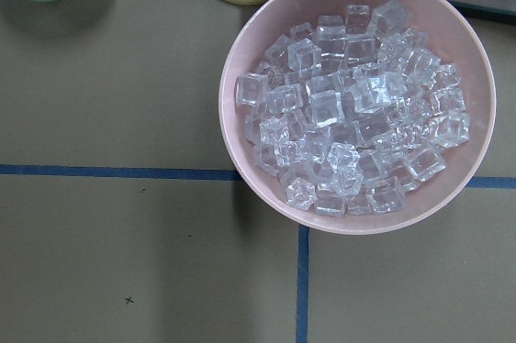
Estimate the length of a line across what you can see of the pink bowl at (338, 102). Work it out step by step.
True size ~ 20.5 cm
Opposite edges: (219, 102), (495, 102)
Apparent size = 495 - 219 = 276 px
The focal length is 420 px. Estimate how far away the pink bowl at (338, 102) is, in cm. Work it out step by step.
Distance = focal length * true size / apparent size = 420 * 20.5 / 276 = 31.2 cm
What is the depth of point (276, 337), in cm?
39.8
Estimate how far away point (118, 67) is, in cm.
44.1
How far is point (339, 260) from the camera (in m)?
0.40
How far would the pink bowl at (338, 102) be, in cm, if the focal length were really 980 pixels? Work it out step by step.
Distance = focal length * true size / apparent size = 980 * 20.5 / 276 = 72.8 cm
